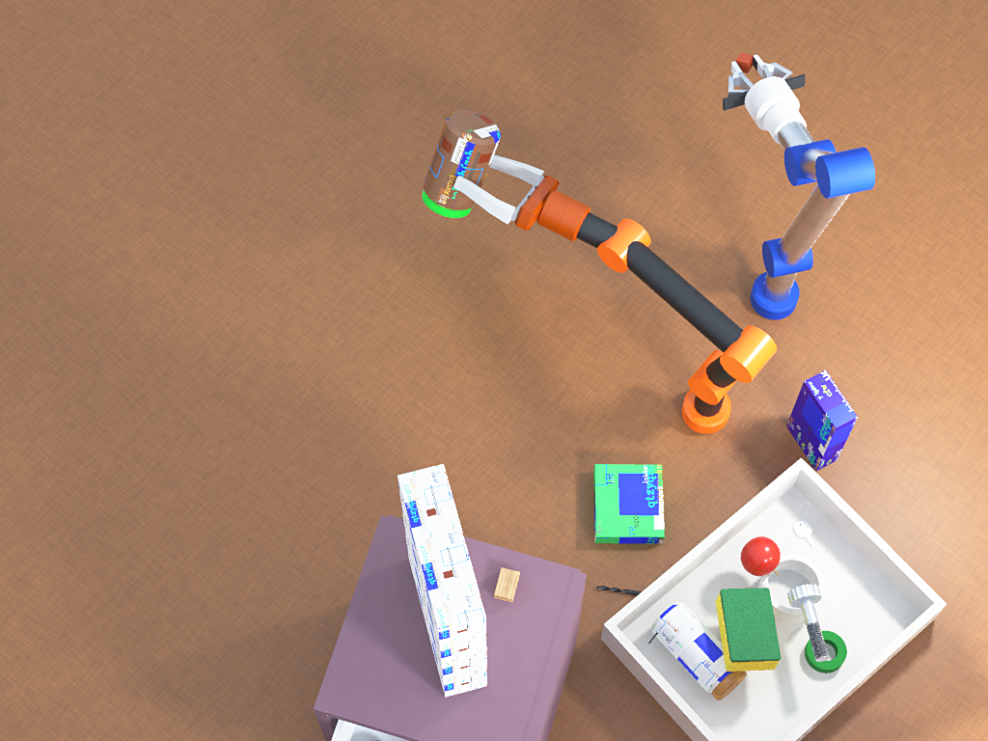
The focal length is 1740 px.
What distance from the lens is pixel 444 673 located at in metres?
2.110

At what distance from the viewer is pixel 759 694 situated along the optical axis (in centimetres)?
254.1

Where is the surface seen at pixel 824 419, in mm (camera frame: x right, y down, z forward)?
(487, 72, 2560)

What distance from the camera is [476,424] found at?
8.939 ft

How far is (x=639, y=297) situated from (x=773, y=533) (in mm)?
447

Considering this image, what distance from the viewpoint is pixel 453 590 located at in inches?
77.02

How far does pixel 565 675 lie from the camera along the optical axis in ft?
8.310

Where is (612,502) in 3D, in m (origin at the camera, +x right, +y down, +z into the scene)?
(0.179, 0.200, 2.636)

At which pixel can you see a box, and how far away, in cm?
(628, 504), 263.5 cm

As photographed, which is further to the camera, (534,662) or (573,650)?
(573,650)

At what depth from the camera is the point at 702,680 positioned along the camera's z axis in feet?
8.215

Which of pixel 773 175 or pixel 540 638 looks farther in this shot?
pixel 773 175

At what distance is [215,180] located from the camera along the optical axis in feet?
9.549

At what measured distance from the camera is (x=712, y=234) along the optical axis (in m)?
2.867

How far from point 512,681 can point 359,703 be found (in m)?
0.197

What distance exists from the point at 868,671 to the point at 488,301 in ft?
2.745

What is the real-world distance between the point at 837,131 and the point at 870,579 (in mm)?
795

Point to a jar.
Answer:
(697, 649)

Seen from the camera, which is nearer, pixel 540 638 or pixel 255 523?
pixel 540 638
